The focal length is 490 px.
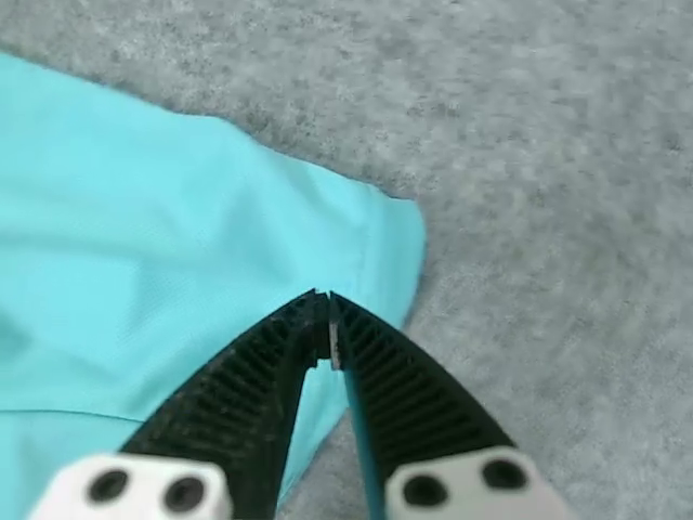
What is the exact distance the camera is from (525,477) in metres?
0.075

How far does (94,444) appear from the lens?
19.4 centimetres

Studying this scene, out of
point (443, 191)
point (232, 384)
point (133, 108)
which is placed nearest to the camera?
point (232, 384)

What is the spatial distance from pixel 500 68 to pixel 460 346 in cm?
11.9

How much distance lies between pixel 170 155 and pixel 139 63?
0.114 feet

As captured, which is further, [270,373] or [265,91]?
[265,91]

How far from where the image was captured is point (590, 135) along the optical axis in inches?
8.42

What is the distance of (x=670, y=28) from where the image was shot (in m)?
0.213

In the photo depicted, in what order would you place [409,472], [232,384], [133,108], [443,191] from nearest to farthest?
[409,472], [232,384], [133,108], [443,191]

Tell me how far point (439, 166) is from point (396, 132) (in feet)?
0.075

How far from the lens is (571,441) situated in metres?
0.232

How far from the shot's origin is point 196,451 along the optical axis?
0.083 meters

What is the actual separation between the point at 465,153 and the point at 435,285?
0.057m

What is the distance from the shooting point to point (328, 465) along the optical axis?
0.708ft

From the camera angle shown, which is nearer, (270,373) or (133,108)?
(270,373)

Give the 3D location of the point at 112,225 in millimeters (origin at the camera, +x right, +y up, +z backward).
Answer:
(-88, 10, -189)

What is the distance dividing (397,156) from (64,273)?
13.8 centimetres

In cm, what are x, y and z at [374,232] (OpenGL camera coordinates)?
(1.3, 0.8, -19.9)

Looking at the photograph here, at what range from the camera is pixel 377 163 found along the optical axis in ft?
0.660

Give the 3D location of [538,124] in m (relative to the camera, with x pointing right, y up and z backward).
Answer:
(0.084, 0.055, -0.210)

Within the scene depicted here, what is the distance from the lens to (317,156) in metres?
0.197

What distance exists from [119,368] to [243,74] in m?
0.125

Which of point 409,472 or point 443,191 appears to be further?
point 443,191
